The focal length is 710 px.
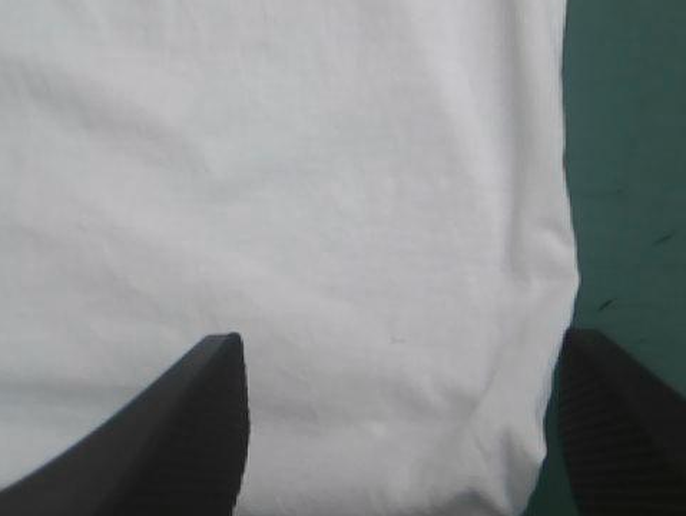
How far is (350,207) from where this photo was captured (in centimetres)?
27.6

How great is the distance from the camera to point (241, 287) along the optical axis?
0.927ft

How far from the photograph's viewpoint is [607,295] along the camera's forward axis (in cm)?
25.9

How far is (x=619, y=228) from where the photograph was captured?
0.852 feet

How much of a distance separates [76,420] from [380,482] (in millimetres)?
125

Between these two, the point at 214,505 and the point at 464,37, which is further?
the point at 464,37

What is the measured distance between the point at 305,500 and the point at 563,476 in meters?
0.094

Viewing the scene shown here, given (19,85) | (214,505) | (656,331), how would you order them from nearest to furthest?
(214,505), (656,331), (19,85)

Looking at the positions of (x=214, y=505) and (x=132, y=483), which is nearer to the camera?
(x=132, y=483)

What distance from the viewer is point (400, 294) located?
0.273 meters

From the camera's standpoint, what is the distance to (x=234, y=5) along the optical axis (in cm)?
29.4

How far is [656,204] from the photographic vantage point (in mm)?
257

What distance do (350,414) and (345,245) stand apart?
0.207 ft

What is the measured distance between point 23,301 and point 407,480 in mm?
171

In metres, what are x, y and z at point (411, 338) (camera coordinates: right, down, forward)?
(0.026, 0.030, 0.265)

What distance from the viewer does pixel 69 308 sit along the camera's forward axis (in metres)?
0.302

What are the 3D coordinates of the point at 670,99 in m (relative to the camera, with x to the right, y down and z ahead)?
(0.124, -0.060, 0.258)

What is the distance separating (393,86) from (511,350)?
0.110m

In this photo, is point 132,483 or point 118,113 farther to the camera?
point 118,113

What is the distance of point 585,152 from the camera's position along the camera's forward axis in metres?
0.264

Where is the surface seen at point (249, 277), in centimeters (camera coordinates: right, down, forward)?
(-3.6, 0.7, 28.2)

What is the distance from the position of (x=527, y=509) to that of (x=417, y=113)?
15.0 cm

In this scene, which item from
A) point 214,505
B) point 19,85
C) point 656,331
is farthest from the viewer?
point 19,85
